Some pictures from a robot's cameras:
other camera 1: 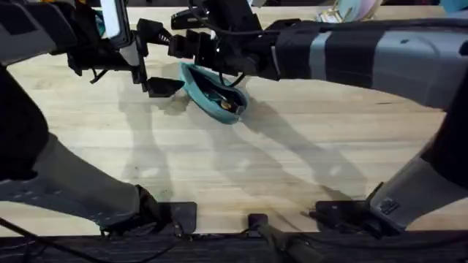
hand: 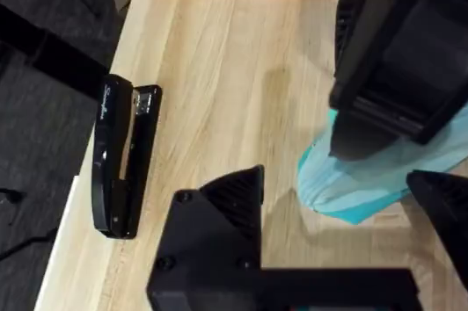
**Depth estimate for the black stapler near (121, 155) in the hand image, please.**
35.3 cm

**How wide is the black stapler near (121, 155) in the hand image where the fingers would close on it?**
6.0 cm

